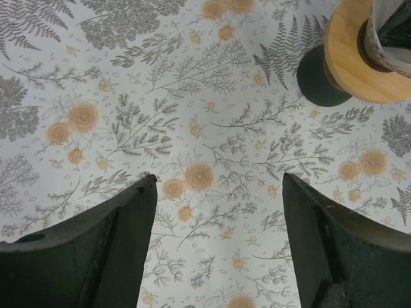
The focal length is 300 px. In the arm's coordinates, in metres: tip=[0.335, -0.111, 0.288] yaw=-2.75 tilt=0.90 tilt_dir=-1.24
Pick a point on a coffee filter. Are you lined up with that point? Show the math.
Coffee filter: at (389, 13)
Where the gripper would land, going straight down: (206, 164)
Gap right in the image ≈ 0.154 m
Gap up in the image ≈ 0.135 m
Image right, in the arm's axes = (cos(yaw), sin(yaw)) = (cos(-2.75), sin(-2.75)) = (-0.924, -0.382)
Image up, in the arm's axes = (-sin(yaw), cos(yaw)) = (0.382, -0.924)
Move = gap right * image right + gap up * image up = 0.154 * (-0.924, -0.382) + 0.135 * (0.382, -0.924) = (-0.091, -0.184) m
New position = tip + move = (0.335, -0.111) + (-0.091, -0.184) = (0.244, -0.295) m
Distance to move = sqrt((-0.091)^2 + (-0.184)^2) = 0.205 m
Lined up (within 0.02 m)? 0.205 >= 0.02, so no
